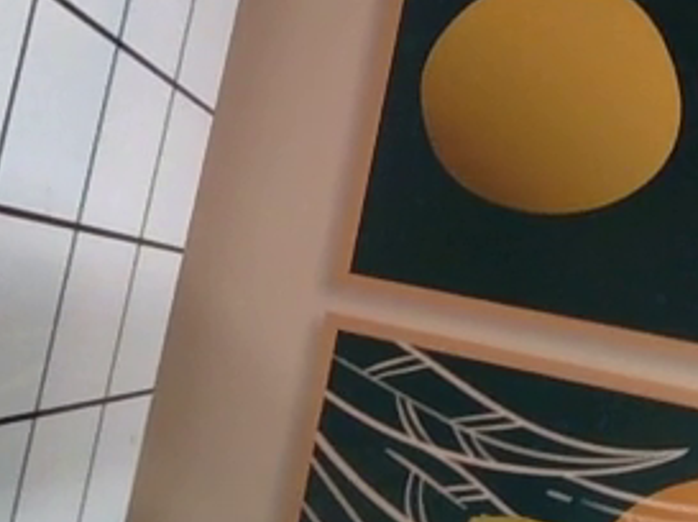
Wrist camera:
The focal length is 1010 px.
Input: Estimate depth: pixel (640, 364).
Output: Around 72.6 cm.
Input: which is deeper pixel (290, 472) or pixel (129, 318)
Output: The farther one is pixel (290, 472).
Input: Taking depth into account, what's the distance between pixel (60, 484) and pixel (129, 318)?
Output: Close to 11.1 cm.
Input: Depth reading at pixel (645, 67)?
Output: Pixel (645, 67) sits about 73.8 cm away.
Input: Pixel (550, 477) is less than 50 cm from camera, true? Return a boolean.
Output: False
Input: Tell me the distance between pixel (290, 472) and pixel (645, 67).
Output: That's roughly 38.4 cm.
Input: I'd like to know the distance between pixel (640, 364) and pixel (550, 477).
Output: Estimated: 9.8 cm.
